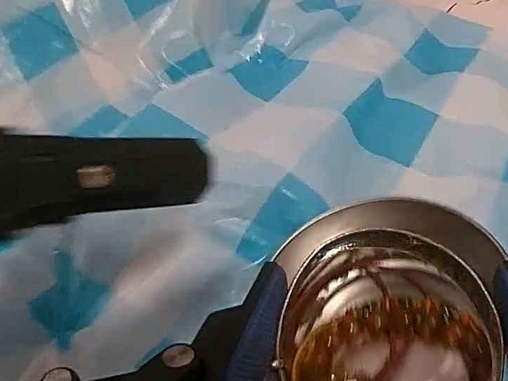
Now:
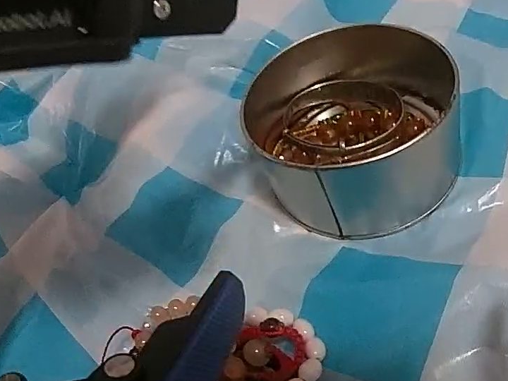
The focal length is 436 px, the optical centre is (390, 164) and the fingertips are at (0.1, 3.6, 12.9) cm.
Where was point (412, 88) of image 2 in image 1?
[454, 269]
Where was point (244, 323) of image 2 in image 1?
out of view
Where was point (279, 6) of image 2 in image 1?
[297, 133]
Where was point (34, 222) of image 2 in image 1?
[23, 370]
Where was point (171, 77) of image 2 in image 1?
[171, 219]
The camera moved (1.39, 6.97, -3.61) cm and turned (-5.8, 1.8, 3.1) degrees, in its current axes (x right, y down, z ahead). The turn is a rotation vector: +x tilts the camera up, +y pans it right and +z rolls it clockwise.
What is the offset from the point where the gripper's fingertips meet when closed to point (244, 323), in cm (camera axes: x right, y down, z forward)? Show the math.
Match in image 1: out of view, so can't triangulate
Estimated depth: about 15.5 cm
Right of the camera: about -5.7 cm
Down from the camera: about 6.2 cm
From the fingertips = (right, down, depth) - fingertips = (-5.7, 6.2, 15.5) - (0.1, 3.6, 12.9) = (-5.8, 2.6, 2.6) cm
Is that point where the fingertips would close? no
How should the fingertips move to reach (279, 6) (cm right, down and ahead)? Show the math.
Match in image 1: (297, 133)
Lens distortion: too large to triangulate
Estimated depth: about 27.7 cm
Right of the camera: about -7.6 cm
Down from the camera: about -10.8 cm
From the fingertips = (right, down, depth) - fingertips = (-7.6, -10.8, 27.7) - (0.1, 3.6, 12.9) = (-7.7, -14.4, 14.8) cm
Is that point where the fingertips would close? no
